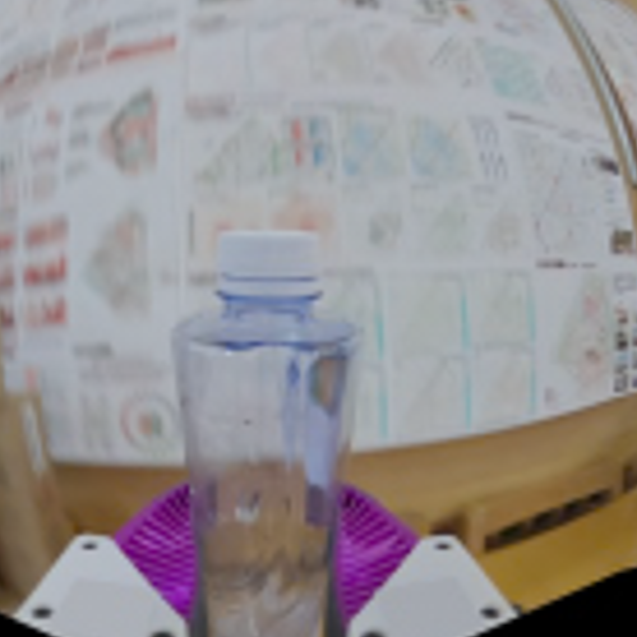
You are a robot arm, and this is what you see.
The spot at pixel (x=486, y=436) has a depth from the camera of twenty-two inches.
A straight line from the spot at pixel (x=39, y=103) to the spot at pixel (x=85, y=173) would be eight inches long.
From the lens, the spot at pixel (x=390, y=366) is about twenty-one inches away.
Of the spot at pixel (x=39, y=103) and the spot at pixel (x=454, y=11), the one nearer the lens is the spot at pixel (x=39, y=103).
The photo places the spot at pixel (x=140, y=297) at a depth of twenty inches.
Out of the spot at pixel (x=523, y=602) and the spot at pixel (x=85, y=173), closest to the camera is the spot at pixel (x=523, y=602).
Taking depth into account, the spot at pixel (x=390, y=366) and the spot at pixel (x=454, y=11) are twenty-six inches apart.
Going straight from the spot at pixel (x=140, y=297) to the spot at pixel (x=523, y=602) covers twenty-six inches.
